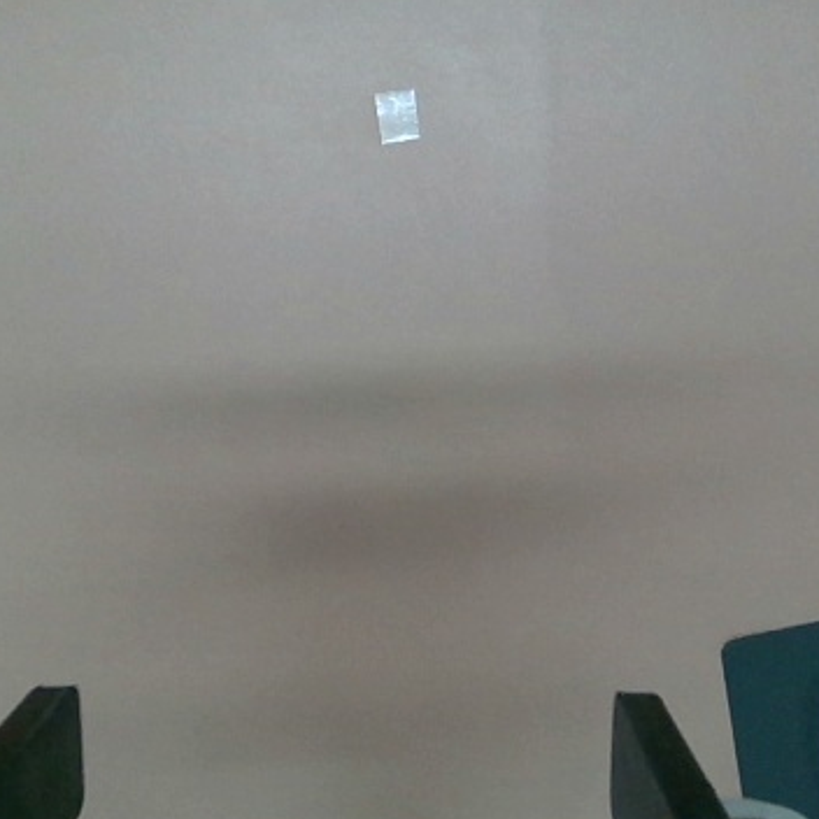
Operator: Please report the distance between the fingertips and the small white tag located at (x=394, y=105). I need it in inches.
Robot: About 17.5 inches.
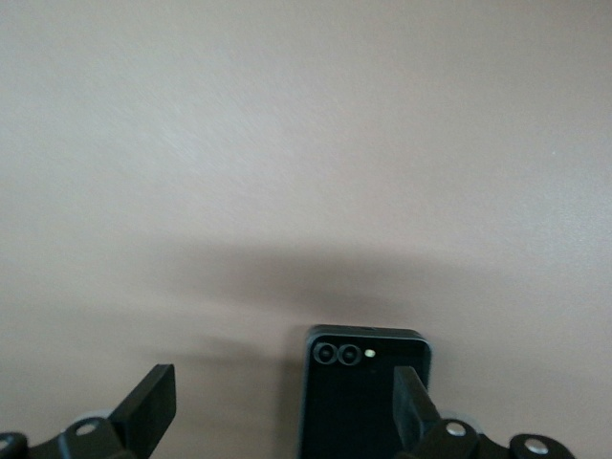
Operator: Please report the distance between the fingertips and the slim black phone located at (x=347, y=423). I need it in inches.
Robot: About 2.2 inches.
